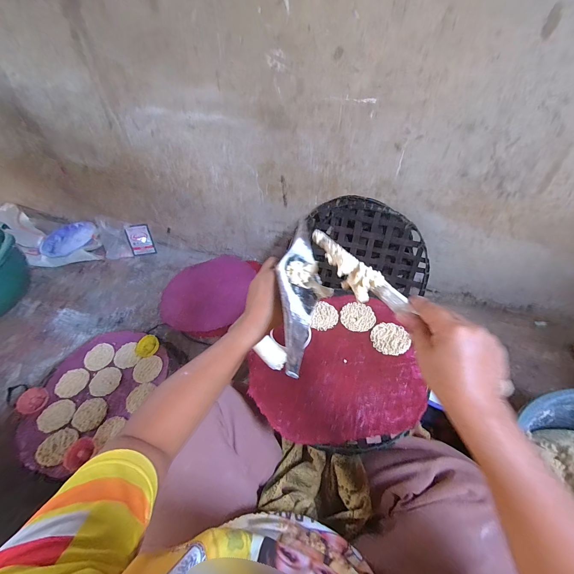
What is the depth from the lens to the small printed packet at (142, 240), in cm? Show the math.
Opposite edges: (134, 225), (145, 255)
True size across the view ≈ 13.0 cm
Size in pixels = √((145 - 134)² + (255 - 225)²) = 32 px
Focal length ≈ 270 px
Depth = focal length · true size / size in pixels = 270 · 13.0 / 32 = 109.7 cm
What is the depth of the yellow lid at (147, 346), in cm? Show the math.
Opposite edges: (135, 346), (159, 346)
True size across the view ≈ 7.0 cm
Size in pixels = 159 - 135 = 24 px
Depth = focal length · true size / size in pixels = 270 · 7.0 / 24 = 78.8 cm
